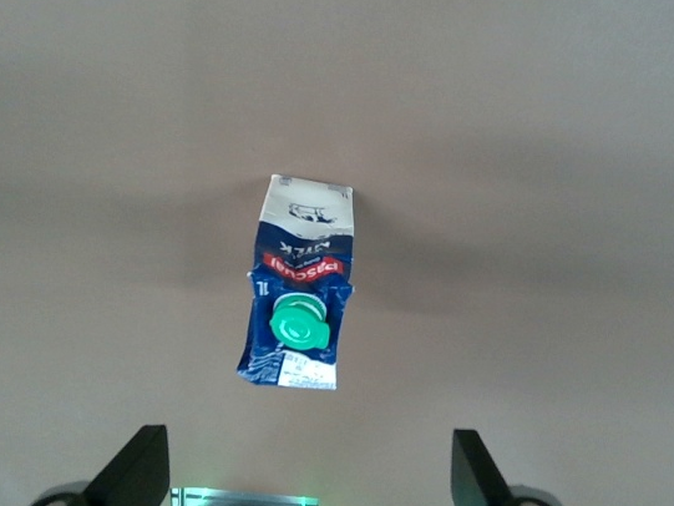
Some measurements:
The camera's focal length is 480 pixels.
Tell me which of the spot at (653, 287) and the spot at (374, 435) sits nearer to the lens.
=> the spot at (653, 287)
